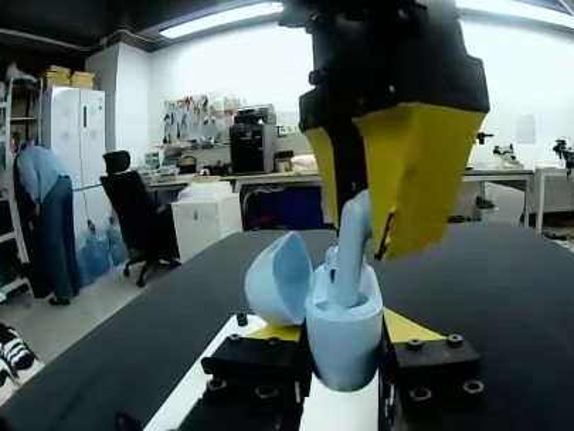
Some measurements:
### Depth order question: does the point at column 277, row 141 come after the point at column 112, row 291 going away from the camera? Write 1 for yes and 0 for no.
1

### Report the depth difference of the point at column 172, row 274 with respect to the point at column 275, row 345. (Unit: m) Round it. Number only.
0.4

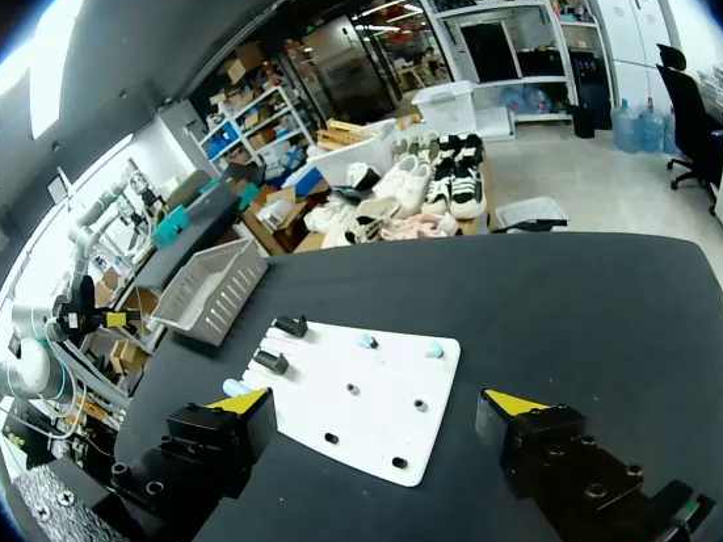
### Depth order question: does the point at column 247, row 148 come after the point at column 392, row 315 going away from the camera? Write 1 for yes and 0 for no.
1

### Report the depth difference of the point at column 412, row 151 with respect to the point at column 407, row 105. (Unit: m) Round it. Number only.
-2.5

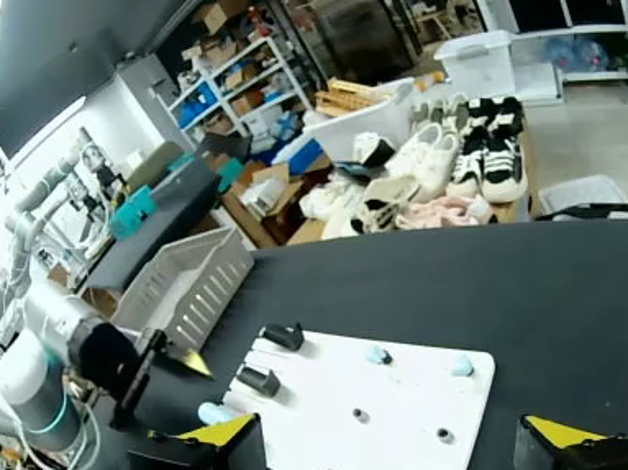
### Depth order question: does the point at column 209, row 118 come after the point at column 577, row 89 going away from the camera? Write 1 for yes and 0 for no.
1

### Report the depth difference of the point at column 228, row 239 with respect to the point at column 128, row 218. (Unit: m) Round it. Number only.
-1.5

